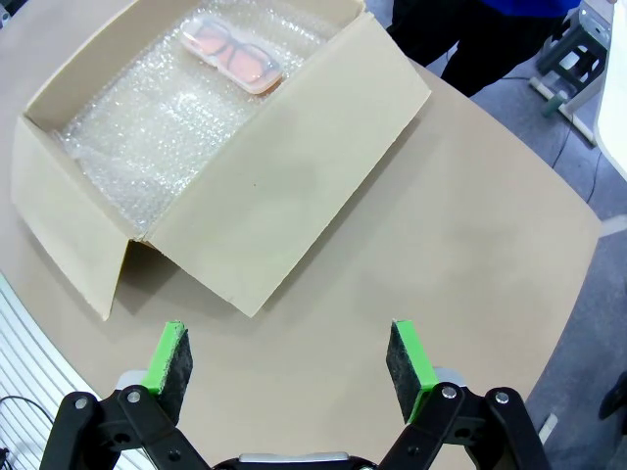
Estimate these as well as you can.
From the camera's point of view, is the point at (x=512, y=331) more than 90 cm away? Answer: No.
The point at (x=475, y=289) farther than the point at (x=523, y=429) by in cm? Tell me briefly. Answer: Around 31.4 cm, I think.
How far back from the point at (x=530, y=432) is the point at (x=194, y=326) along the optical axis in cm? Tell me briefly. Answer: Approximately 29.7 cm.
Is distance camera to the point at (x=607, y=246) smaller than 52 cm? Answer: No.
